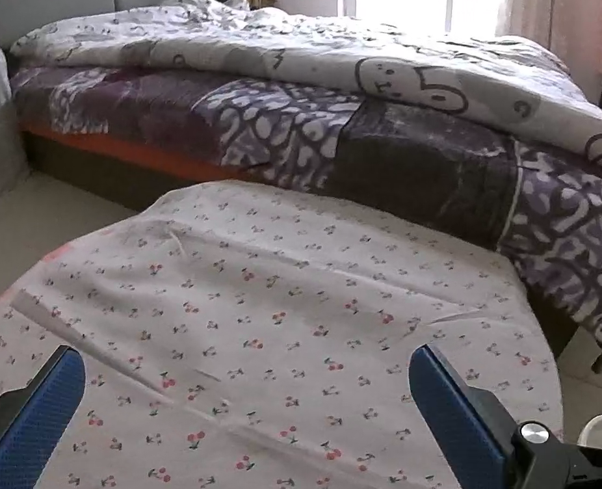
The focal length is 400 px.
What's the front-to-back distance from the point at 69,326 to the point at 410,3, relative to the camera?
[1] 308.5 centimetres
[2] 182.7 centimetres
[2] 182.7 centimetres
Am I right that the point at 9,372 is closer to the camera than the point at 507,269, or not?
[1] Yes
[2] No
[1] Yes
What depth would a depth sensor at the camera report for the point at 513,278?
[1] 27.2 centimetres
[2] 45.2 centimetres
[2] 45.2 centimetres
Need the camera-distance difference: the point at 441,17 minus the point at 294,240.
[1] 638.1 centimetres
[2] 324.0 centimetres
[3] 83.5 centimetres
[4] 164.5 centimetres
[4] 164.5 centimetres
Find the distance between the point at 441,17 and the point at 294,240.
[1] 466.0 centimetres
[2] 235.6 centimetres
[2] 235.6 centimetres
